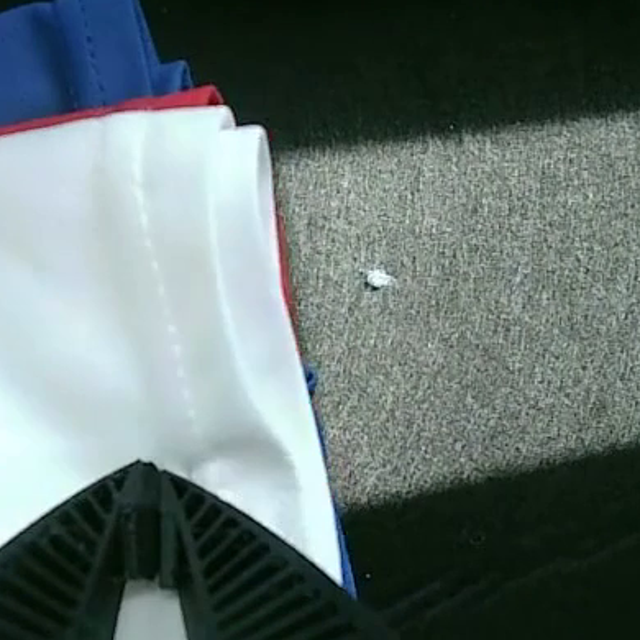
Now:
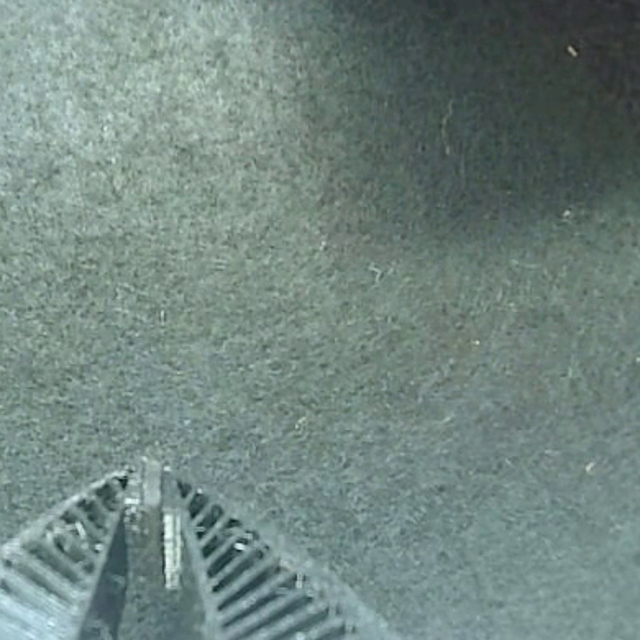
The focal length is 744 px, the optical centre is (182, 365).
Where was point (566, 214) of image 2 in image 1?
out of view
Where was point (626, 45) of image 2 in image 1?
out of view
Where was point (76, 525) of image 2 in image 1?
moved
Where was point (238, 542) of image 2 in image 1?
moved
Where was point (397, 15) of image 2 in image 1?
out of view
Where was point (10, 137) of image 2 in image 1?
out of view
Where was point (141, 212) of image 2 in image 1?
out of view
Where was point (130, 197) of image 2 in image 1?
out of view
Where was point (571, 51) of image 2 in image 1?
out of view
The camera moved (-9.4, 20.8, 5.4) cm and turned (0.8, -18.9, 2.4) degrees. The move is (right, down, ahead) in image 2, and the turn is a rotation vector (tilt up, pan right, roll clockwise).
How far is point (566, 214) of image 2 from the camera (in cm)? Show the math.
Match in image 1: out of view, so can't triangulate
Estimated depth: about 14.4 cm
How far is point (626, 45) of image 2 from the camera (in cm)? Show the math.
Match in image 1: out of view, so can't triangulate
Estimated depth: about 14.6 cm
